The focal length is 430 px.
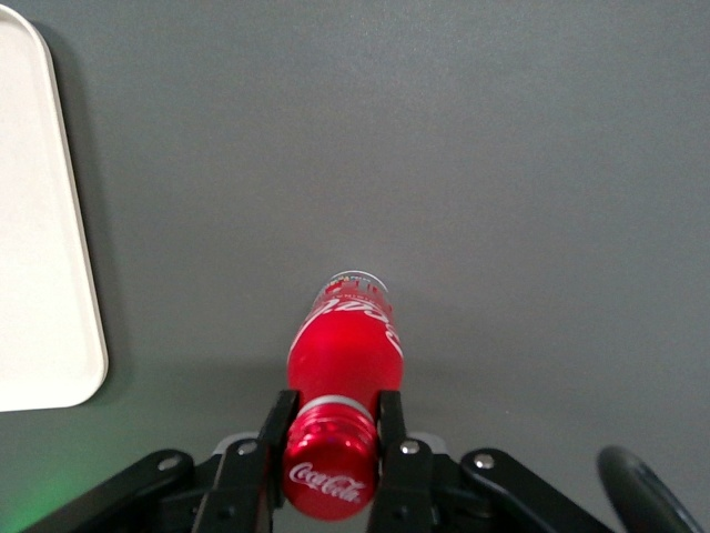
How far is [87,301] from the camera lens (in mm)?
295

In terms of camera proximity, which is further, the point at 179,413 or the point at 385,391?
the point at 179,413

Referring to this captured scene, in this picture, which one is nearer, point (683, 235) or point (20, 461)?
point (683, 235)

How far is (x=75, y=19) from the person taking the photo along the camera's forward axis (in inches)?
10.60

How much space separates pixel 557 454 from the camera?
309 millimetres

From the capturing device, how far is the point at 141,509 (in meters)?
0.093

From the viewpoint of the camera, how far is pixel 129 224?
288 millimetres

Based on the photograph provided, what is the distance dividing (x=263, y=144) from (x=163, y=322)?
14.2cm

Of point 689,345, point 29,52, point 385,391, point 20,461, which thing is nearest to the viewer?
point 385,391

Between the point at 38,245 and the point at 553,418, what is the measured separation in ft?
1.245

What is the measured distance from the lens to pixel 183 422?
309mm

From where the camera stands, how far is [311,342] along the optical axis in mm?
165

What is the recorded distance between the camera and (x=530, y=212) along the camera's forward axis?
28.3cm

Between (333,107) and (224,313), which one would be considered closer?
(333,107)

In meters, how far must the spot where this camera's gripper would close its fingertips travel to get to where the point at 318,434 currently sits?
0.043

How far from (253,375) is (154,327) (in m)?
0.077

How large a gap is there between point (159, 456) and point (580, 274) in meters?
0.274

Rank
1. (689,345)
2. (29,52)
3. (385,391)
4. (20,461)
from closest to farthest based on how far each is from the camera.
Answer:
(385,391)
(29,52)
(689,345)
(20,461)

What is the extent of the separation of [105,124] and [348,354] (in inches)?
9.45

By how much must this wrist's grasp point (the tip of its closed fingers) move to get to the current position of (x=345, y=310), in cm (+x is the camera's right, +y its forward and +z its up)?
(0.4, 2.7, 3.5)

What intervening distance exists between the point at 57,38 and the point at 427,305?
297 mm

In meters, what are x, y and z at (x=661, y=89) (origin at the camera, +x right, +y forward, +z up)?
(0.192, 0.269, 0.113)

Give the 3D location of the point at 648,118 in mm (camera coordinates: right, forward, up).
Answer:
(185, 272, 96)

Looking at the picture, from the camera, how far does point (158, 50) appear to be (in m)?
0.271

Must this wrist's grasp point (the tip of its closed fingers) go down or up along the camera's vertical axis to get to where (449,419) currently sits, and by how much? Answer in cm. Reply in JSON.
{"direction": "down", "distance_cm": 5.6}

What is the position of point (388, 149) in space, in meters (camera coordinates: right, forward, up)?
(0.019, 0.278, 0.077)

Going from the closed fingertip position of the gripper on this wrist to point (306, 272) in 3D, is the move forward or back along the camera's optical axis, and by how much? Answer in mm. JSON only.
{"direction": "forward", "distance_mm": 136}
